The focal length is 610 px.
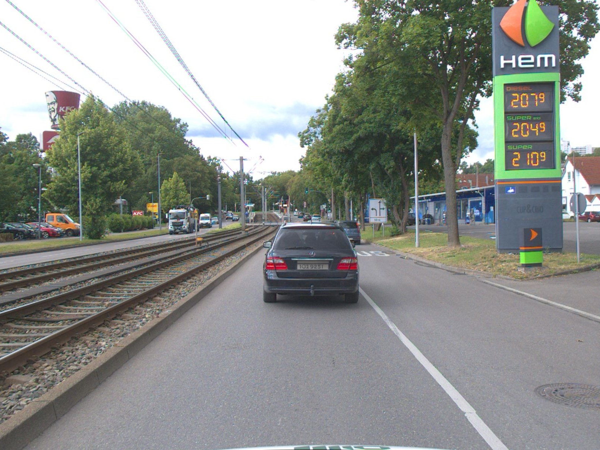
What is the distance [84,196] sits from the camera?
5141 cm

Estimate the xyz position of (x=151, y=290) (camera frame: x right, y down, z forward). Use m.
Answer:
(-3.26, 1.36, 13.35)

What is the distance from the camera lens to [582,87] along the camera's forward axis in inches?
976

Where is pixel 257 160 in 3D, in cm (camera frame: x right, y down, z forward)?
(-424, -623, 6125)

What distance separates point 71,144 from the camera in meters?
50.4

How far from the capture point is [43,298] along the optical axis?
38.8ft

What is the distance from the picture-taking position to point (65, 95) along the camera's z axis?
6361 cm

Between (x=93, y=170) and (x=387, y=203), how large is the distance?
25.1m

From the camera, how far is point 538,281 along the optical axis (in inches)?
573

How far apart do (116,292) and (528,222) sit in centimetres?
1261

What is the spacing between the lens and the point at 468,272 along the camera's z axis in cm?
1740

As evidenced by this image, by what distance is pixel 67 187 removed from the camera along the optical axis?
51.5m

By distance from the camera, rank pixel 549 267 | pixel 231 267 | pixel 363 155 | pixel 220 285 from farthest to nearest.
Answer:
1. pixel 363 155
2. pixel 231 267
3. pixel 549 267
4. pixel 220 285

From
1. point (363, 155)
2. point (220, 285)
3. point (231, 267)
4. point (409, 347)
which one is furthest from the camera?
point (363, 155)

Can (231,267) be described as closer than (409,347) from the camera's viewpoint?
No

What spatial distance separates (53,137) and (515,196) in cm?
5538

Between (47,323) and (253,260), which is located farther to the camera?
(253,260)

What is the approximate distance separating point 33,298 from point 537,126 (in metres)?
15.3

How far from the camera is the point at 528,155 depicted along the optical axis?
19.1m

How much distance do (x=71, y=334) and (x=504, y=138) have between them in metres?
15.4

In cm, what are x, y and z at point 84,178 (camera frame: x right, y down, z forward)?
(-1751, -360, 4964)

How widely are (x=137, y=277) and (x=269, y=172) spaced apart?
44.7 m
